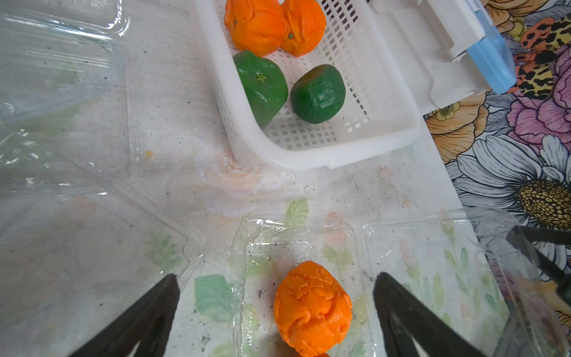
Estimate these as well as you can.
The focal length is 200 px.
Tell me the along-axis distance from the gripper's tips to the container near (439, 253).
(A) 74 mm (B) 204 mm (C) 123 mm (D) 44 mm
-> (B) 204 mm
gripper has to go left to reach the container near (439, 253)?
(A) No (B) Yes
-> (A) No
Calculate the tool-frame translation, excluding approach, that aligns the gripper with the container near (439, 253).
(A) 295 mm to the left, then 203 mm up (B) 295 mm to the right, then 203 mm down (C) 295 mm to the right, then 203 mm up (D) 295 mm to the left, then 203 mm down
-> (B) 295 mm to the right, then 203 mm down
